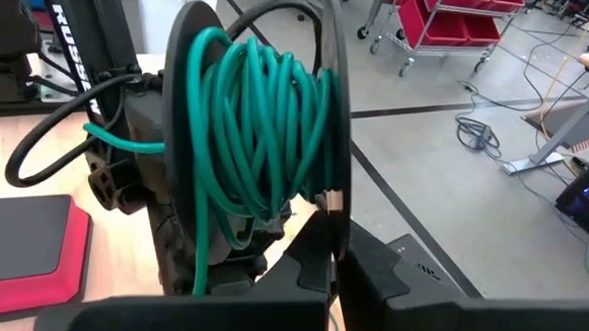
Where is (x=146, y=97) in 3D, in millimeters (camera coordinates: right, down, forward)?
(-97, -45, 218)

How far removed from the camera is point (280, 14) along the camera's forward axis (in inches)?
127.44

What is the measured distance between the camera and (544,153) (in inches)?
88.41

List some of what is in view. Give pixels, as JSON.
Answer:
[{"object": "black spool", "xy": [336, 118]}]

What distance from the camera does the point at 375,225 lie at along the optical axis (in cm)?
152.6

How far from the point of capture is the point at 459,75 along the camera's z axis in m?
3.214

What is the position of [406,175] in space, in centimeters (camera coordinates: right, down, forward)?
(63.8, 5.9, 185.8)

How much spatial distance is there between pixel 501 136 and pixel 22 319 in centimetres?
289.5

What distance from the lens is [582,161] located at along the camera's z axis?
96.02 inches

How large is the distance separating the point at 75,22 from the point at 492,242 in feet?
6.146

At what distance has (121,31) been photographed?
244mm

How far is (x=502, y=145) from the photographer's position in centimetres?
238.9

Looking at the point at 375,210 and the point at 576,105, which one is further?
the point at 576,105

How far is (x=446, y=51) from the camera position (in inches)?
115.72

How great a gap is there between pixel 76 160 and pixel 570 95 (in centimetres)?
423.1

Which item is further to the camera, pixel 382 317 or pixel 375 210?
pixel 375 210

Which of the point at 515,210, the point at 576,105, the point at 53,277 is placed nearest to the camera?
the point at 53,277

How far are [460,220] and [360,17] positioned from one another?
108.20 inches
